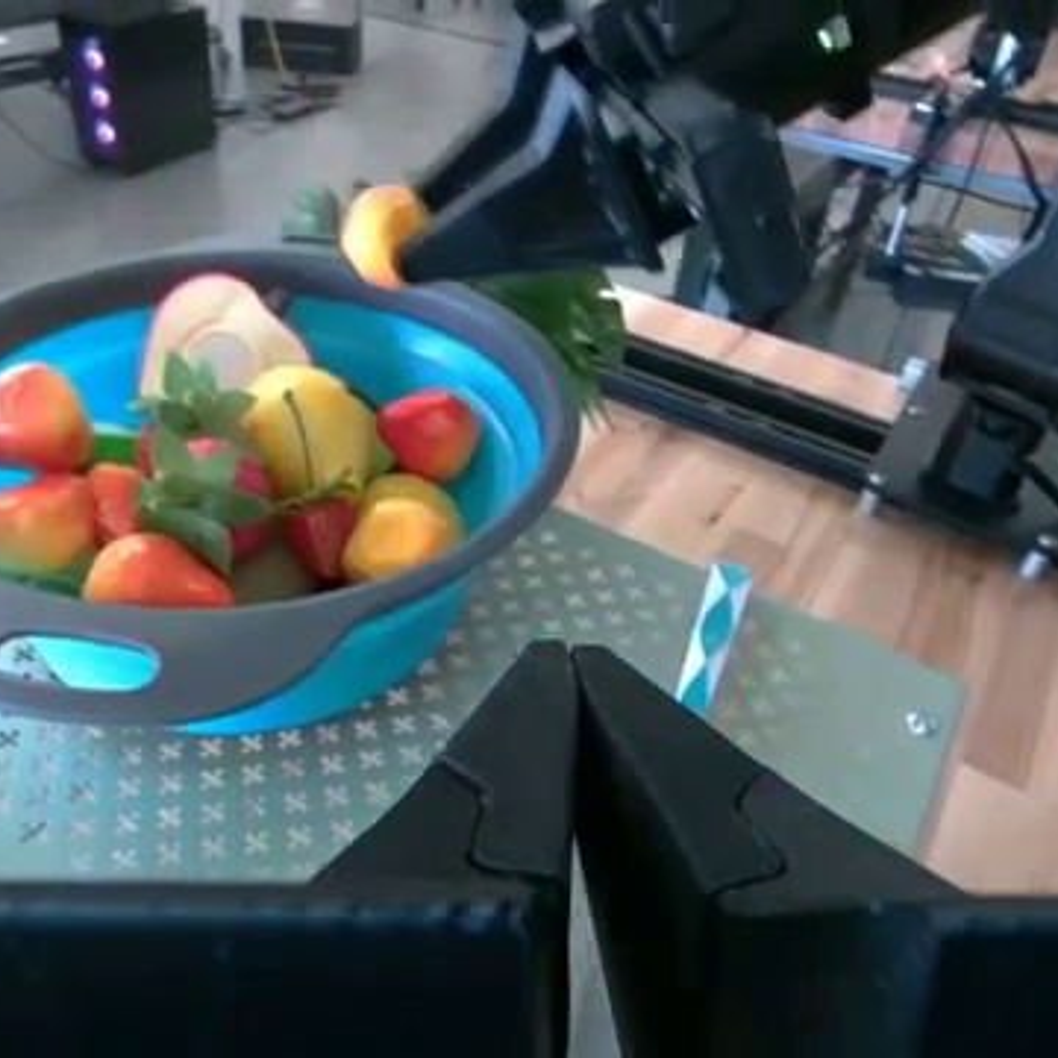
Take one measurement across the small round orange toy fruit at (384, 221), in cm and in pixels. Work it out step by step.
True size: about 3.0 cm
Opposite edges: (362, 275), (400, 186)
Apparent size = sqrt((400 - 362)^2 + (275 - 186)^2) = 97 px
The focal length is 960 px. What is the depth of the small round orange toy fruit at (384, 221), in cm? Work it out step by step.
Depth = focal length * true size / apparent size = 960 * 3.0 / 97 = 29.7 cm
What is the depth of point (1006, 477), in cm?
61.1
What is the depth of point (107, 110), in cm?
326.2
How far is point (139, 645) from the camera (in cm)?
19.6
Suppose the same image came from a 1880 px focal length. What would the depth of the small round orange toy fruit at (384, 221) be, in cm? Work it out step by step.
Depth = focal length * true size / apparent size = 1880 * 3.0 / 97 = 58.1 cm
